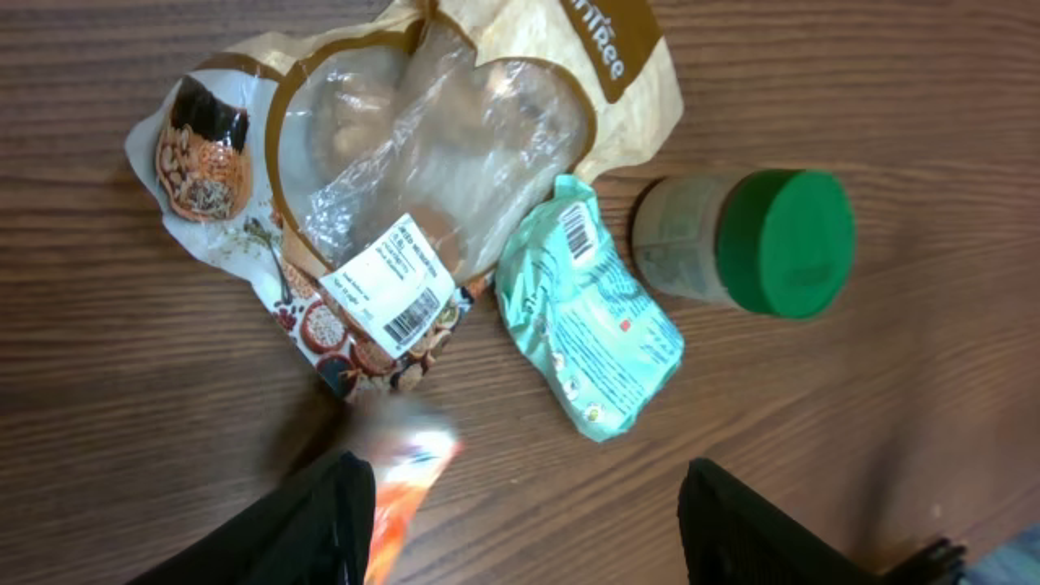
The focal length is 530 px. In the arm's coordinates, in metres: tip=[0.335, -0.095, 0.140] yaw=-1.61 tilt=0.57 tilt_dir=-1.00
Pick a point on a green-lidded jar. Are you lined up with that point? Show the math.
Green-lidded jar: pixel (741, 236)
Going straight down, the gripper lands at: (369, 340)
Error right in the image ≈ 0.145 m
Error up in the image ≈ 0.040 m
Image right, in the arm's axes = (cos(yaw), sin(yaw)) = (cos(-1.61), sin(-1.61)) = (-0.039, -0.999)
Image up, in the arm's axes = (-sin(yaw), cos(yaw)) = (0.999, -0.039)
Move = error right × image right + error up × image up = 0.145 × (-0.039, -0.999) + 0.040 × (0.999, -0.039) = (0.034, -0.146) m
Goal = tip + move = (0.335, -0.095) + (0.034, -0.146) = (0.369, -0.241) m
Distance to move = √(0.034² + (-0.146)²) = 0.150 m
Lined up (within 0.02 m)? 0.150 ≥ 0.02, so no
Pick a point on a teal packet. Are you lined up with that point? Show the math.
Teal packet: pixel (597, 338)
Going straight down, the gripper lands at: (369, 340)
Error right in the image ≈ 0.108 m
Error up in the image ≈ -0.011 m
Image right, in the arm's axes = (cos(yaw), sin(yaw)) = (cos(-1.61), sin(-1.61)) = (-0.039, -0.999)
Image up, in the arm's axes = (-sin(yaw), cos(yaw)) = (0.999, -0.039)
Move = error right × image right + error up × image up = 0.108 × (-0.039, -0.999) + (-0.011) × (0.999, -0.039) = (-0.015, -0.107) m
Goal = tip + move = (0.335, -0.095) + (-0.015, -0.107) = (0.320, -0.202) m
Distance to move = √((-0.015)² + (-0.107)²) = 0.108 m
Lined up (within 0.02 m)? 0.108 ≥ 0.02, so no
